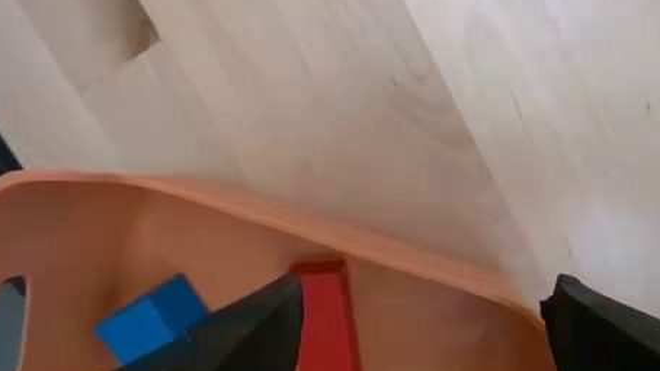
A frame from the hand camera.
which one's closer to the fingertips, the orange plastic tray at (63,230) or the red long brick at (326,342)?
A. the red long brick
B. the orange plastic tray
A.
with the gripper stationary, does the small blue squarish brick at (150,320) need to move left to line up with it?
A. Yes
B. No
B.
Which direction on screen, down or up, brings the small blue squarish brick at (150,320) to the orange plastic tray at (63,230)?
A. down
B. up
B.
